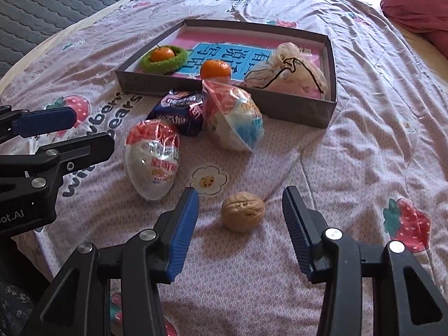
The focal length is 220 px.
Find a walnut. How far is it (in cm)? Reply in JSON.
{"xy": [243, 209], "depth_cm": 15.7}
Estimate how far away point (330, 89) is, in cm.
26.0
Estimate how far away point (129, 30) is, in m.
0.450
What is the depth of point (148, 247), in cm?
6.9
